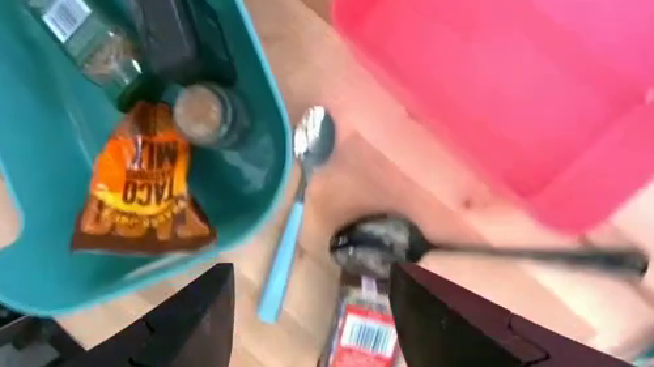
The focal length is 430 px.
To stop the teal-handled spoon at pixel x=296, y=204 from being pushed sideways into the orange taco mix packet at pixel x=137, y=176, which side of the teal-handled spoon at pixel x=296, y=204 should a stopper go on, left or right, as the camera sees it?
1) left
2) right
Answer:
1)
To slide the red-labelled bottle at pixel x=351, y=353 horizontally in the image until it touches the orange taco mix packet at pixel x=137, y=176, which way does the red-labelled bottle at pixel x=351, y=353 move, left or right?
1) right
2) left
Answer:
2)
